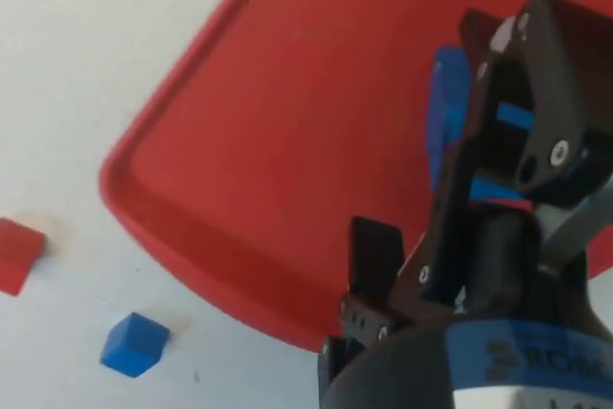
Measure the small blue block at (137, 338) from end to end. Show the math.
True size ≈ 3.9 cm
Edges: (122, 372), (147, 319)
Size in the image = √((147 − 122)² + (372 − 319)²) = 59 px
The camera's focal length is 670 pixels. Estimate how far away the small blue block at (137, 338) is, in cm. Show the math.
Distance from the camera = focal length × true size / size in the image = 670 × 3.9 / 59 = 44.3 cm
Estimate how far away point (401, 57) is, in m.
0.313
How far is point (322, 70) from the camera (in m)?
0.320
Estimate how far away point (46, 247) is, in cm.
41.7
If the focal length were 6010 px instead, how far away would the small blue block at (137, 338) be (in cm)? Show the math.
Distance from the camera = focal length × true size / size in the image = 6010 × 3.9 / 59 = 397.3 cm
